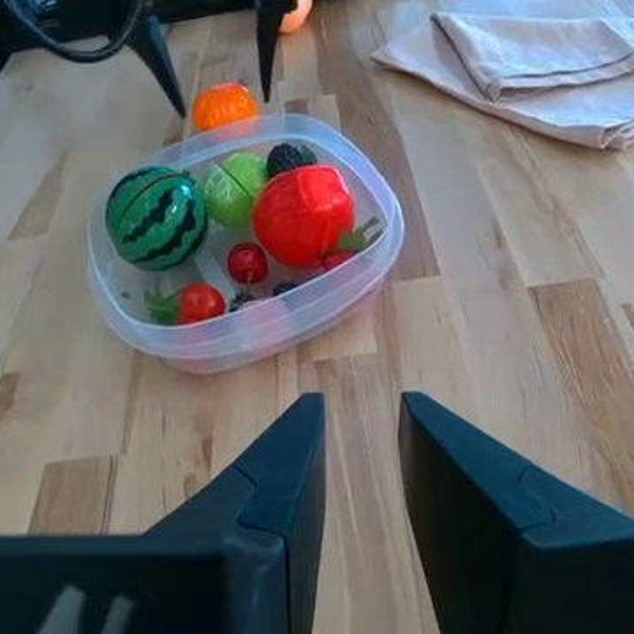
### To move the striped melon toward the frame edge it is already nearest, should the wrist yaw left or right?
Right.

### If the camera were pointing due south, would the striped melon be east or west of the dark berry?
East.

